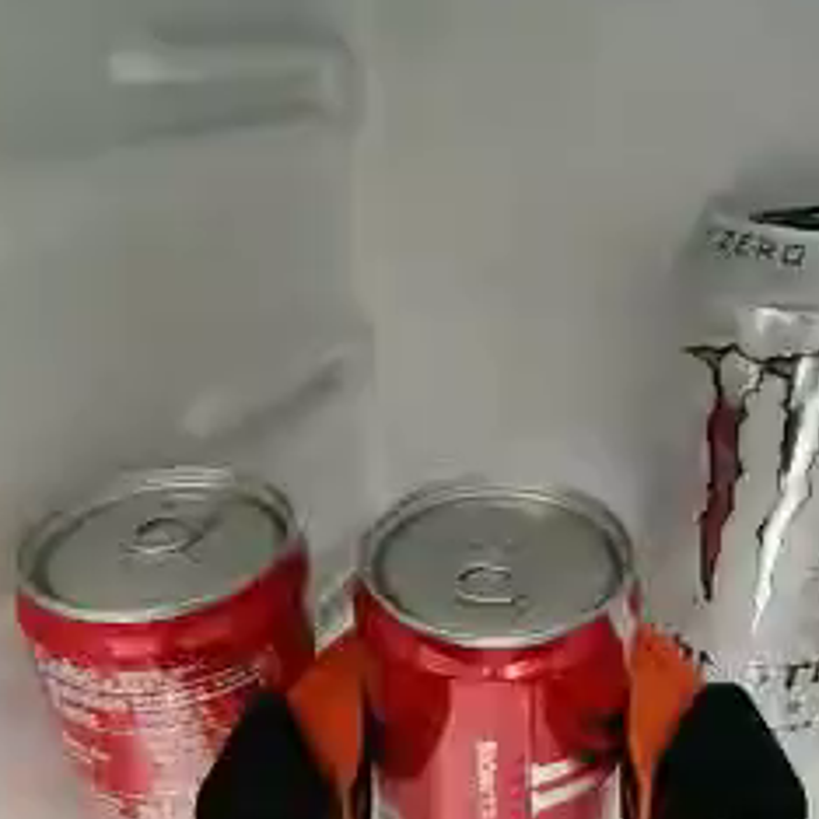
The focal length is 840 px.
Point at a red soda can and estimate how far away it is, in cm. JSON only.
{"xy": [498, 589], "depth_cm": 14.1}
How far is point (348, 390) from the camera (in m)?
0.287
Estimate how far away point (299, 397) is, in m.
0.263
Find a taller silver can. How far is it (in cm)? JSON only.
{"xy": [817, 292], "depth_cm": 17.7}
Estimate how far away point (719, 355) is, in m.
0.191
